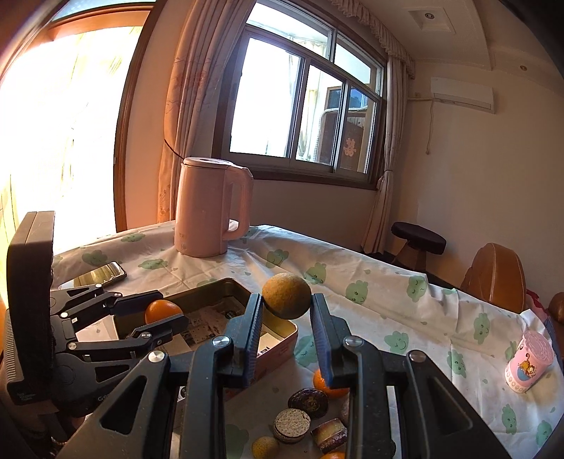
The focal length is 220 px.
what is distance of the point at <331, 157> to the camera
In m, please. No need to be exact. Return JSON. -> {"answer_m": 1.8}
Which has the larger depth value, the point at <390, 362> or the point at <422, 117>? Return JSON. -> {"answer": "point at <422, 117>"}
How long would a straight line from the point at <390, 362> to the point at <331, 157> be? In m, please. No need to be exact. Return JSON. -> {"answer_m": 2.0}
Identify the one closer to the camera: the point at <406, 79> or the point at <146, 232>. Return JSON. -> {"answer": "point at <146, 232>"}
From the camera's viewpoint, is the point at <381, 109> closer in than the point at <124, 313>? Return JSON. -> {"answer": false}
